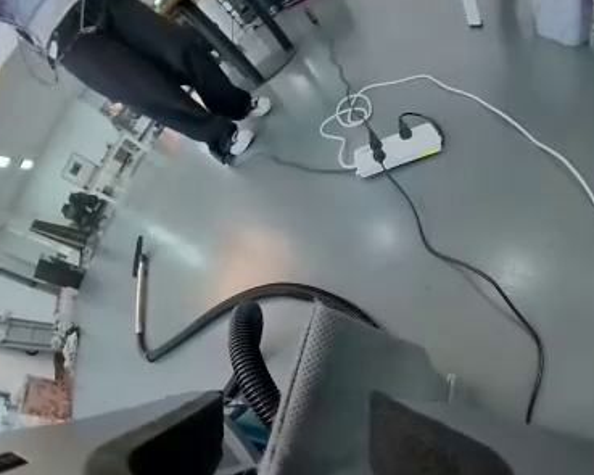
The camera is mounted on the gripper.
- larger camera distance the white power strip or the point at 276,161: The point at 276,161
